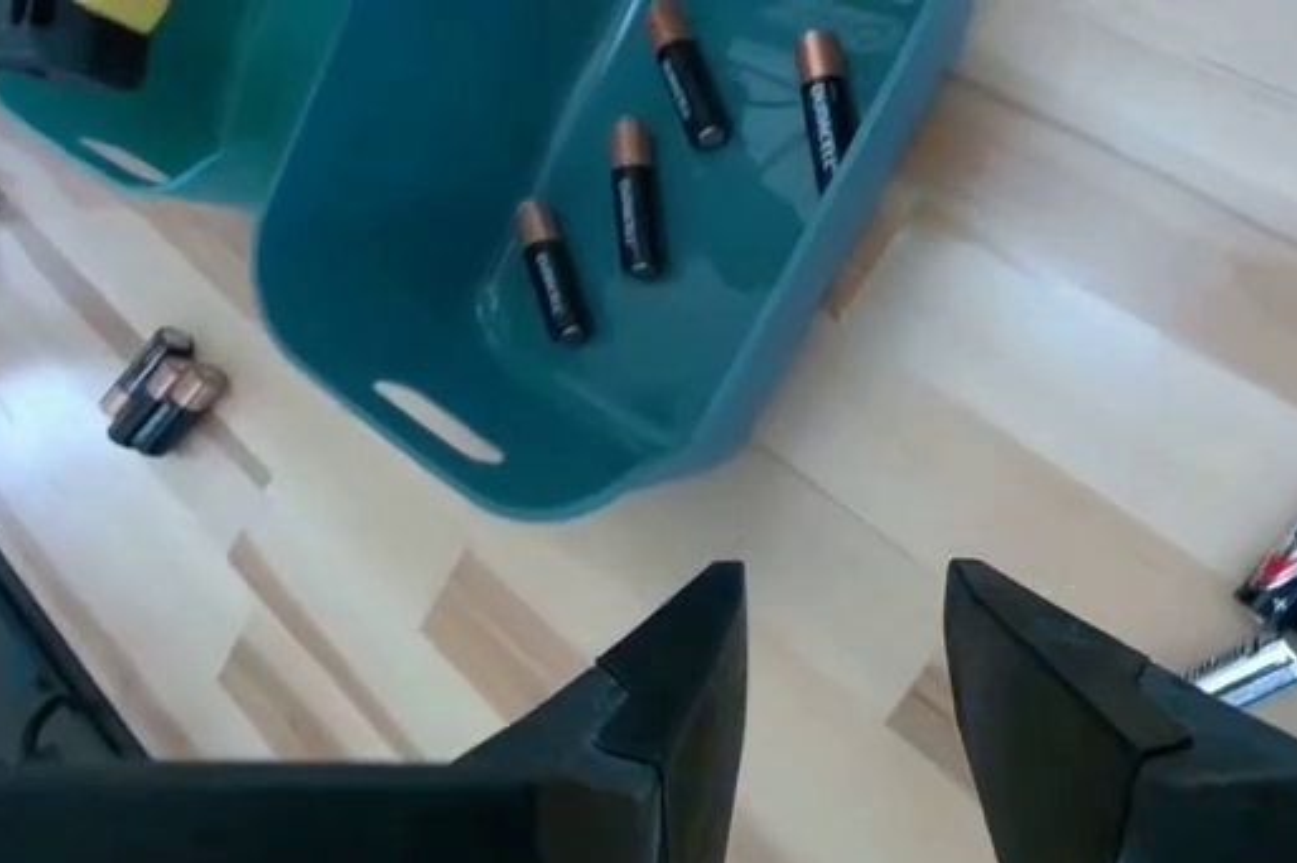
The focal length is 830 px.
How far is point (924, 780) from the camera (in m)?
0.231
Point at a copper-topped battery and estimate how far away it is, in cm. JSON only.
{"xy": [821, 64], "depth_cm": 23.8}
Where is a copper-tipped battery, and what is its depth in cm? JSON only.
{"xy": [546, 256], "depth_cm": 27.2}
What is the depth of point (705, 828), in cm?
7.8
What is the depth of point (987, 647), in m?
0.086
